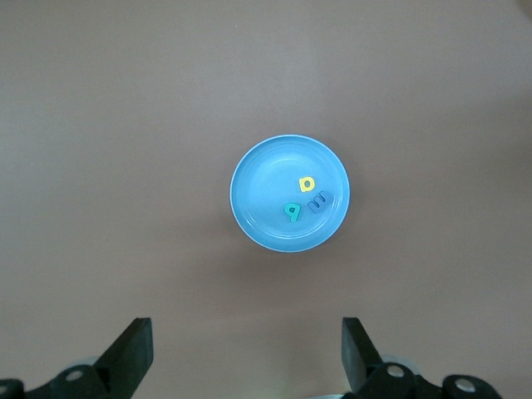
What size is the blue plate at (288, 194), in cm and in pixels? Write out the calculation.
Real size ≈ 19.5 cm
Edges: (230, 193), (349, 193)
Apparent size = 349 - 230 = 119 px
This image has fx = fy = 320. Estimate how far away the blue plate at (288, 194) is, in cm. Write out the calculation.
Distance from the camera = focal length · real size / apparent size = 320 · 19.5 / 119 = 52.4 cm
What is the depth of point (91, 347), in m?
0.610
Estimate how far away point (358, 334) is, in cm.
13.0
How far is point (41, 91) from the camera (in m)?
0.520
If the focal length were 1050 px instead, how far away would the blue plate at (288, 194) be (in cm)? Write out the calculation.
Distance from the camera = focal length · real size / apparent size = 1050 · 19.5 / 119 = 172.1 cm
